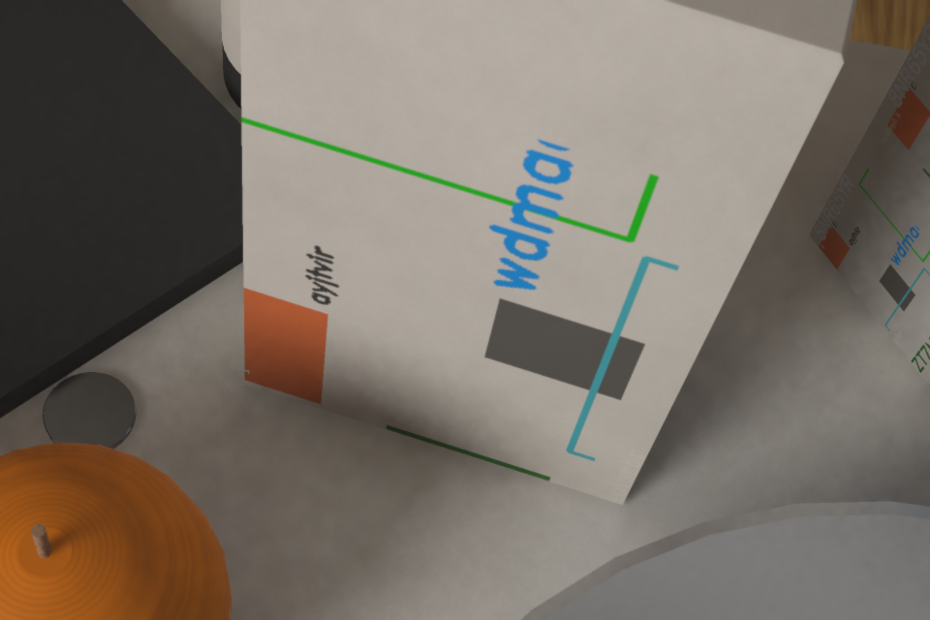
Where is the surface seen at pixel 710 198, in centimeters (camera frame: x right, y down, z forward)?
(4.2, -1.9, 26.6)

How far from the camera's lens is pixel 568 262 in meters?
0.294

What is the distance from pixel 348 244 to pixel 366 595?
0.088 meters

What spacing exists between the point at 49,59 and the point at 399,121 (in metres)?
0.170

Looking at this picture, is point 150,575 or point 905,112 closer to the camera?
point 150,575

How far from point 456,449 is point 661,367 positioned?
73 millimetres

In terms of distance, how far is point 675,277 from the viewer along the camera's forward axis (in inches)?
11.36

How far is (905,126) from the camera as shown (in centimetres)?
36.5

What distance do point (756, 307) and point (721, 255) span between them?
0.426 ft

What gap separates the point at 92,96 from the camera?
404 millimetres

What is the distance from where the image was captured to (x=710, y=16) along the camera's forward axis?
23.2 cm

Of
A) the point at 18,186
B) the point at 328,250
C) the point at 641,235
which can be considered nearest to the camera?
the point at 641,235

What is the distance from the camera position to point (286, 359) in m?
0.359

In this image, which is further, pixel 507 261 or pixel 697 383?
pixel 697 383

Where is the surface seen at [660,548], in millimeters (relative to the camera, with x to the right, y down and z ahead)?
(40, 49, 318)

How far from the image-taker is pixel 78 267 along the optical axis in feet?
1.239

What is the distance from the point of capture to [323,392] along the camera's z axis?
1.206 ft

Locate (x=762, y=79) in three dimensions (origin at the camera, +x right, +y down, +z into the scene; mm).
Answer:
(46, -35, 239)

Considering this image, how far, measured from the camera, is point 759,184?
26.0cm

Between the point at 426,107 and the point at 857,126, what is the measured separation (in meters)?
0.209

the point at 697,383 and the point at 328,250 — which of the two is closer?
the point at 328,250

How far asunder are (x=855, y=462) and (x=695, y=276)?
4.75 inches

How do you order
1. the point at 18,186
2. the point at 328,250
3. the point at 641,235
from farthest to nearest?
the point at 18,186 > the point at 328,250 > the point at 641,235
